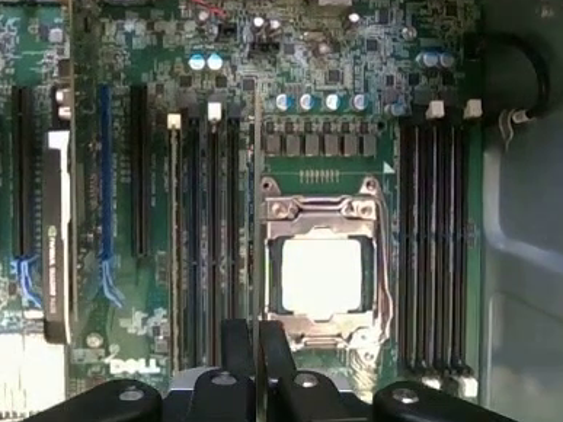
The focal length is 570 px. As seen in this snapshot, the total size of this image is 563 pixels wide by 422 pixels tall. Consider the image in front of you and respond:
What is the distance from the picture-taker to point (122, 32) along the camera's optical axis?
0.947 feet

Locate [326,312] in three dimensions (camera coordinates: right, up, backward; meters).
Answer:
(0.023, -0.053, -0.317)

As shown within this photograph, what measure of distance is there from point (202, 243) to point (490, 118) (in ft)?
0.553

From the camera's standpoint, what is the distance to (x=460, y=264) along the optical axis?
33.2cm

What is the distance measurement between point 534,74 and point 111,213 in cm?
22.0

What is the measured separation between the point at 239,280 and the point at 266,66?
0.379ft

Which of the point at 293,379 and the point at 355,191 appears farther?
the point at 355,191

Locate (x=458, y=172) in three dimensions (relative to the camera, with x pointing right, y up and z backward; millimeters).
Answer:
(96, 22, -326)

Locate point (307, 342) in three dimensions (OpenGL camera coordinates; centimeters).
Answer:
(1.3, -7.0, -31.8)

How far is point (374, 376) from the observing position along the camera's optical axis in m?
0.330

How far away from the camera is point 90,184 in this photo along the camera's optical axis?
0.837ft

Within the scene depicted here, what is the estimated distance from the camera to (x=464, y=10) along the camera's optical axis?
31.9 cm

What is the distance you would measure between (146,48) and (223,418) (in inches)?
9.36

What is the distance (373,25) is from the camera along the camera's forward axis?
311 mm

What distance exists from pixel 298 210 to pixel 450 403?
0.685ft

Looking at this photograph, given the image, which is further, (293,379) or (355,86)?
(355,86)

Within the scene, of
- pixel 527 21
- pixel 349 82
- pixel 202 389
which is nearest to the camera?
pixel 202 389

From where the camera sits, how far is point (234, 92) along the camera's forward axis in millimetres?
302

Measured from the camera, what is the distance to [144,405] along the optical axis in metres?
0.098

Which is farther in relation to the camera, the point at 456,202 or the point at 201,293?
the point at 456,202

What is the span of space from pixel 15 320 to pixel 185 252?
98 mm

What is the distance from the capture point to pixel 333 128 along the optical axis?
1.027 ft

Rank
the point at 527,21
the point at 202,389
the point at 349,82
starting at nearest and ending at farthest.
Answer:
the point at 202,389 < the point at 527,21 < the point at 349,82
